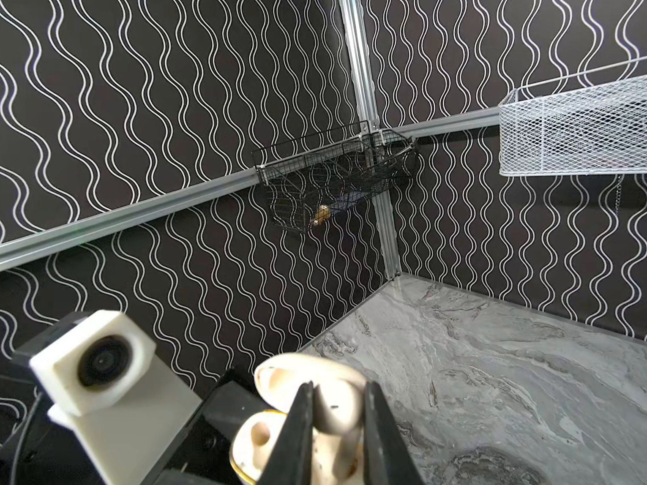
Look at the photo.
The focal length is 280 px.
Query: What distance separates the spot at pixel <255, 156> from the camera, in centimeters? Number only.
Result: 60.4
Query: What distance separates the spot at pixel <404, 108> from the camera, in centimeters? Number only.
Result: 70.0
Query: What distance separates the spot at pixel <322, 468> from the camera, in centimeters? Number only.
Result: 9.5
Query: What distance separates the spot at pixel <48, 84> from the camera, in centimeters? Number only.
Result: 41.1
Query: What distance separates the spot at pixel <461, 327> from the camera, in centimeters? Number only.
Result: 60.3
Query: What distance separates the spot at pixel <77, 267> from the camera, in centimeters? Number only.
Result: 46.0
